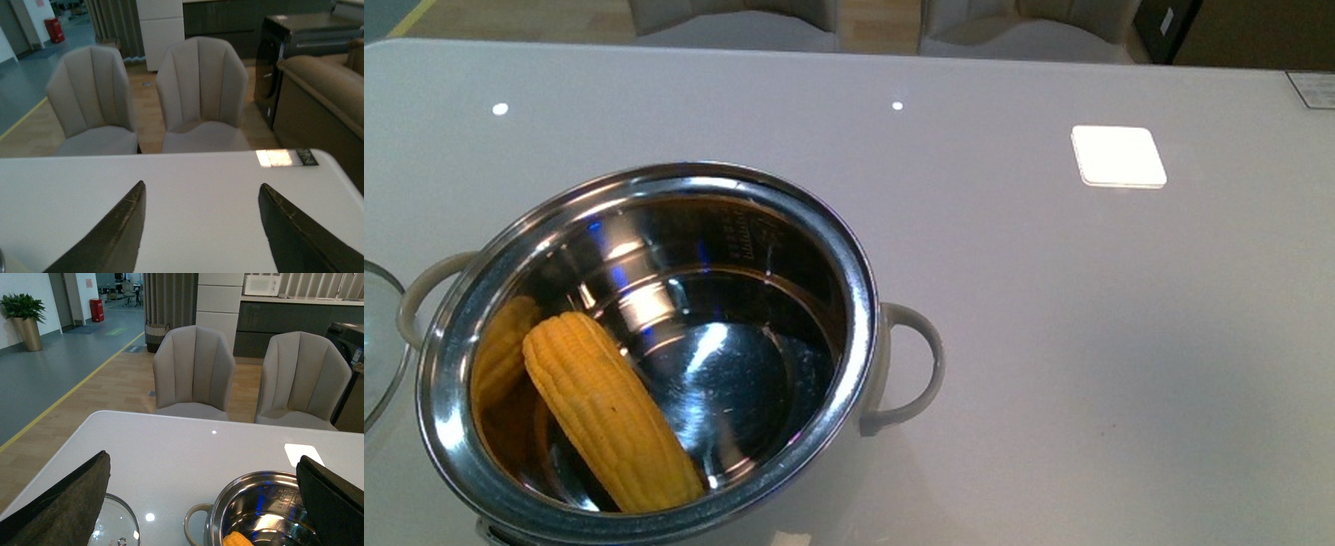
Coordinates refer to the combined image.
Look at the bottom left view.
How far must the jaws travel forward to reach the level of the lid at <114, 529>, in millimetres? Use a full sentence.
The forward distance from the fingertips along the approach axis to the lid at <114, 529> is 194 millimetres.
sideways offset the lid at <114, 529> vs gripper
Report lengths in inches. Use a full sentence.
The lateral shift required before the jaws line up with the lid at <114, 529> is 5.6 inches to the left.
